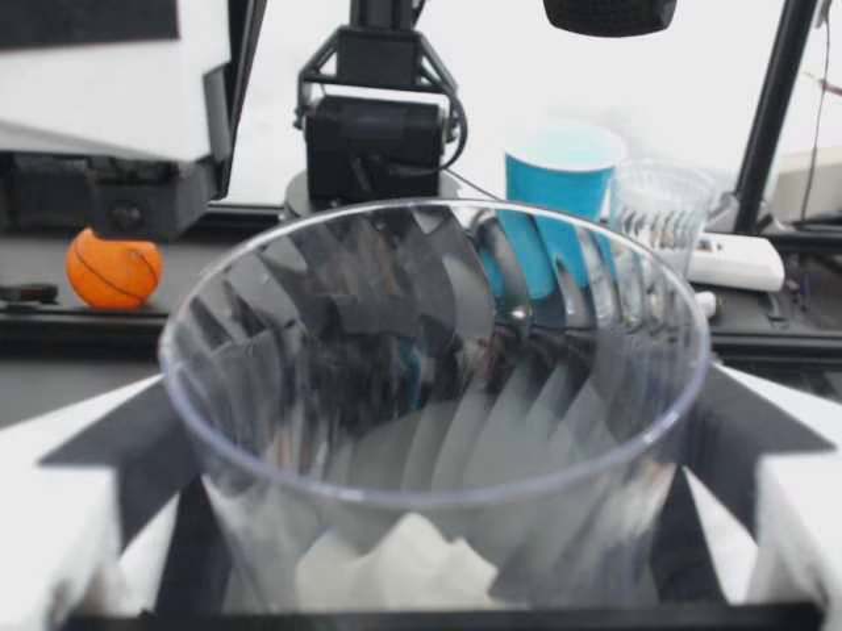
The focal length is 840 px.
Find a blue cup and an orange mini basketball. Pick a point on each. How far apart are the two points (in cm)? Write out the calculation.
Blue cup: pixel (561, 183), depth ≈ 59.4 cm
Orange mini basketball: pixel (115, 267), depth ≈ 57.3 cm
Offset in the image plane ≈ 31.3 cm
Depth offset = 59.4 - 57.3 = 2.1 cm
Distance = sqrt(offset in the image plane^2 + depth offset^2) = sqrt(31.3^2 + 2.1^2) = 31.4 cm
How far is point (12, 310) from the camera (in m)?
0.56
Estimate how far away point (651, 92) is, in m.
0.79
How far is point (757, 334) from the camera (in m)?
0.60
